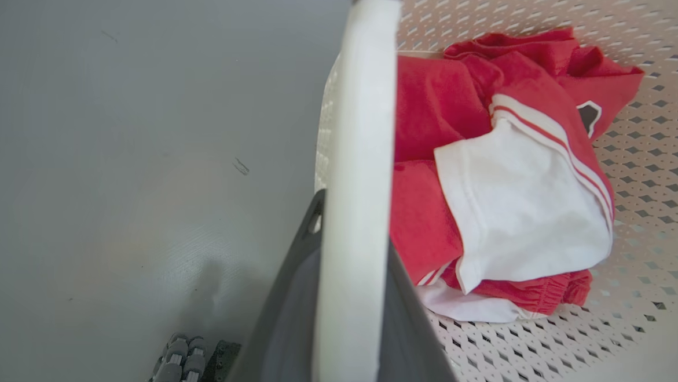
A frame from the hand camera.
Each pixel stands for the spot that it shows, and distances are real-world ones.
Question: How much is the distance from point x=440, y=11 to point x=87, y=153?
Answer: 36.1 centimetres

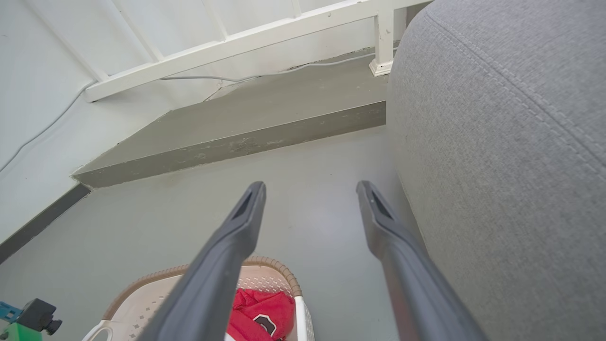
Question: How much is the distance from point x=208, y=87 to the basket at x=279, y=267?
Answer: 80.4 centimetres

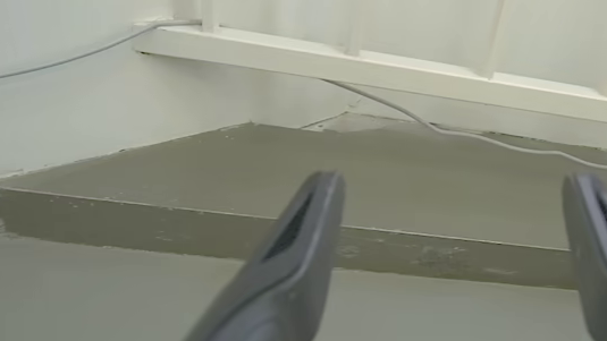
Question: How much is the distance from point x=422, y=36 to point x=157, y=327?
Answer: 54.2 centimetres

